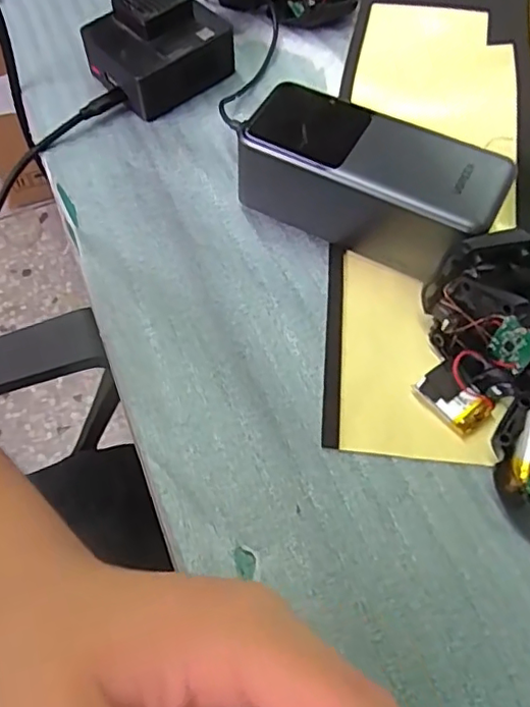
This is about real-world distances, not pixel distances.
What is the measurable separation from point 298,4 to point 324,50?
50mm

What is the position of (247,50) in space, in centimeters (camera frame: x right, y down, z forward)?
(-1.4, -21.5, 41.9)

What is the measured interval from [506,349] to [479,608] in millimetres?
108

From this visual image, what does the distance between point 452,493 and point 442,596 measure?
43 mm

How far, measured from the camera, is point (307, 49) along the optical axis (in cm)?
41.0

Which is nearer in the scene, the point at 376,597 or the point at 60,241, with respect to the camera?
the point at 376,597

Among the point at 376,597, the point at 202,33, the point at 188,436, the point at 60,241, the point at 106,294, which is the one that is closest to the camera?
the point at 376,597

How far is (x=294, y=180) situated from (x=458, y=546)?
18.6 centimetres

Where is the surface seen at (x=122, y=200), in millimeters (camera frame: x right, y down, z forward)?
(-85, -91, 346)

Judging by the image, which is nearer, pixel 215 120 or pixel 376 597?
pixel 376 597

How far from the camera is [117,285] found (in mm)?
307

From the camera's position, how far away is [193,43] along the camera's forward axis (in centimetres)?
36.6

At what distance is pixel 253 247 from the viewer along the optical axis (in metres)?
0.328

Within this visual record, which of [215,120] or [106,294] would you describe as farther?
[215,120]

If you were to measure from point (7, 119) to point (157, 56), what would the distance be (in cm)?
101.2

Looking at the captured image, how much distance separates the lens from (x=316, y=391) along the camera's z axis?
0.282 m

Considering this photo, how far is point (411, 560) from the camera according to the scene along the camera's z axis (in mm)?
245

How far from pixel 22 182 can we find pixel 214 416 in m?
1.233

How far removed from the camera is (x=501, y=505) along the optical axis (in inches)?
10.25

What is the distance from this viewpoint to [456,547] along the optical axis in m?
0.249

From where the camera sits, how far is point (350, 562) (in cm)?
24.5

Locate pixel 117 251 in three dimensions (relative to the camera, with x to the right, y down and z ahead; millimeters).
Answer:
(-82, -57, 323)

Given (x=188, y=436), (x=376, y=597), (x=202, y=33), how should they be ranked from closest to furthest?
(x=376, y=597) → (x=188, y=436) → (x=202, y=33)
